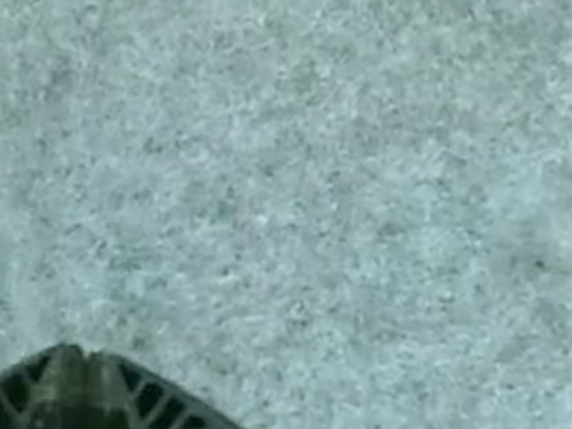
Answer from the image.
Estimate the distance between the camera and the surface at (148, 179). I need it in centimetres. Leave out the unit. 17.6
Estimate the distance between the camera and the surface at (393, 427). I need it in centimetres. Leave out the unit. 17.0
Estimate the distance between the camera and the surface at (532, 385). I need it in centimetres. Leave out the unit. 17.6
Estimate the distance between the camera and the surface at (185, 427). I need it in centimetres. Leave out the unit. 11.0
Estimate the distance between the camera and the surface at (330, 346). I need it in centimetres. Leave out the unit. 17.2
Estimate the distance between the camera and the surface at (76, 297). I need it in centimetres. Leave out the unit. 16.7
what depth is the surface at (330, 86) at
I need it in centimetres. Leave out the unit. 18.8
